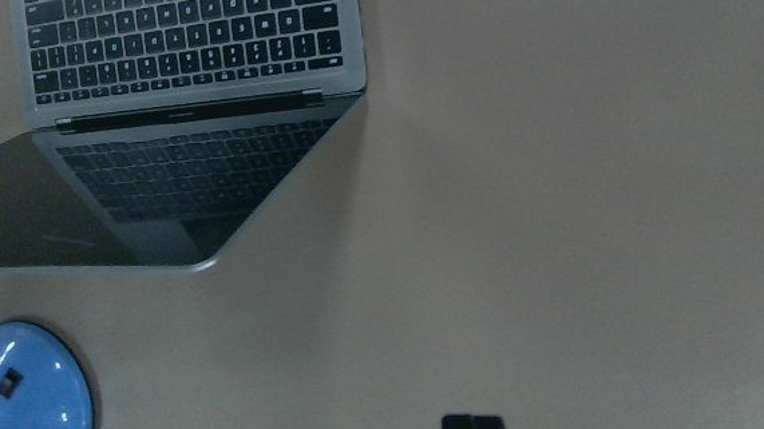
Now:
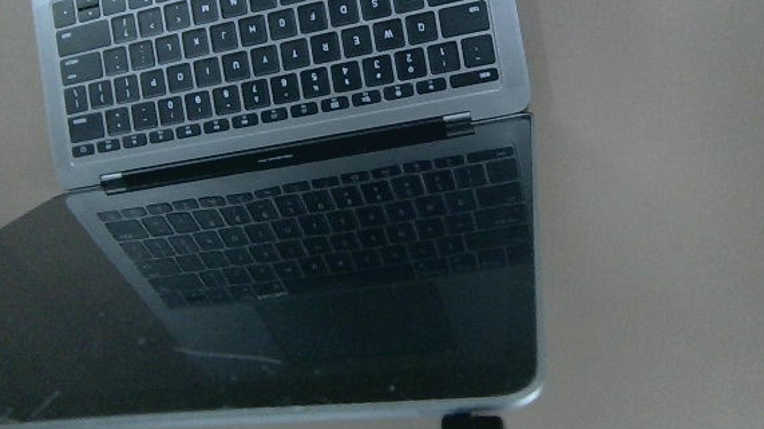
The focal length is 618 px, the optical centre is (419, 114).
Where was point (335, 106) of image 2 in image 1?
[224, 77]
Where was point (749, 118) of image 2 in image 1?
[520, 105]
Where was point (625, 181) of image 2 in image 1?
[430, 147]
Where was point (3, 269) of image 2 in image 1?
out of view
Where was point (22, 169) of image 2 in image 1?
out of view
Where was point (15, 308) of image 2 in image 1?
out of view
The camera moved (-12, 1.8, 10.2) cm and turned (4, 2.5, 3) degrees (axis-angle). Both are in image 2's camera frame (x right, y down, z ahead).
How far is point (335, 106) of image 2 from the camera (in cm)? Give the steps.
In image 1: (224, 77)
Lens distortion: small
With the camera's turn undone = (224, 77) rotated by (-4, -2.5, -3) degrees = (194, 131)
Shift in x = 194 - 335 = -141 px
Pixels from centre = 194 - 419 = -225 px
Depth = (focal length * move right - pixels from centre * move ahead) / shift = (618 * (-12) - (-225) * 10.2) / (-141) = (-7416 - (-2295)) / (-141) = -5121 / (-141) = 36.3 cm
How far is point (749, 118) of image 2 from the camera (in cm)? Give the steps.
In image 1: (520, 105)
Lens distortion: small
With the camera's turn undone = (520, 105) rotated by (-4, -2.5, -3) degrees = (493, 144)
Shift in x = 493 - 749 = -256 px
Pixels from centre = 493 - 419 = 74 px
Depth = (focal length * move right - pixels from centre * move ahead) / shift = (618 * (-12) - 74 * 10.2) / (-256) = (-7416 - 754.8) / (-256) = -8170.8 / (-256) = 31.9 cm
